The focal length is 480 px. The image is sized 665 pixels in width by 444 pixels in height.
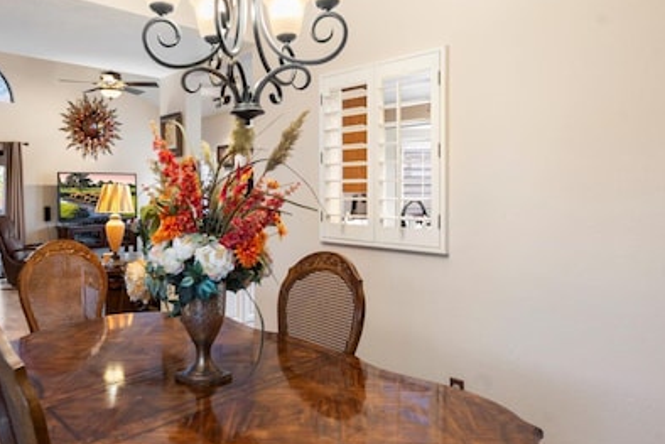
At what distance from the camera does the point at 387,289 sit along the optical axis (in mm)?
2832

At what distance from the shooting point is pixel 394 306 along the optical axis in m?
2.81

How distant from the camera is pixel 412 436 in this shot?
1.25 m

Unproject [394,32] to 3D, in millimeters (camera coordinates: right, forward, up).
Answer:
(333, 2699, 1068)

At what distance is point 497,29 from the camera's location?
2334 millimetres

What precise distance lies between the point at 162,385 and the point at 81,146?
7.70 metres

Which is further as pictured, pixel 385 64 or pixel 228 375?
pixel 385 64

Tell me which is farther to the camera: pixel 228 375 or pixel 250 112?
pixel 250 112

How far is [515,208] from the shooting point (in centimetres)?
236

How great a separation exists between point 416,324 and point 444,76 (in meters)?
1.32

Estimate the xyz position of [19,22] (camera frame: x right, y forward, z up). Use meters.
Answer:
(-2.25, 3.06, 1.43)

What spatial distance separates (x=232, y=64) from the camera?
1857mm

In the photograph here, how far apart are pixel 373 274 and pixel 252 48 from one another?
2.02 meters

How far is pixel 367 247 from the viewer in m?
2.90

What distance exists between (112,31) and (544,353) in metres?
3.44

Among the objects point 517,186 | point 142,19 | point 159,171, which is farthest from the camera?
point 142,19

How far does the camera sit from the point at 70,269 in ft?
7.61

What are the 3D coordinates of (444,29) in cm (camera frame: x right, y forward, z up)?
(56, 250, 99)

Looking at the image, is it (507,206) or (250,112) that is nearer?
(250,112)

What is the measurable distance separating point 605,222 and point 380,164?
1092 millimetres

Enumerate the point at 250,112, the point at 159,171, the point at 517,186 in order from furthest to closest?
the point at 517,186 > the point at 250,112 > the point at 159,171

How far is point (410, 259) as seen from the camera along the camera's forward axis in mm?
2725

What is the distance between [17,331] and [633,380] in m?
4.87
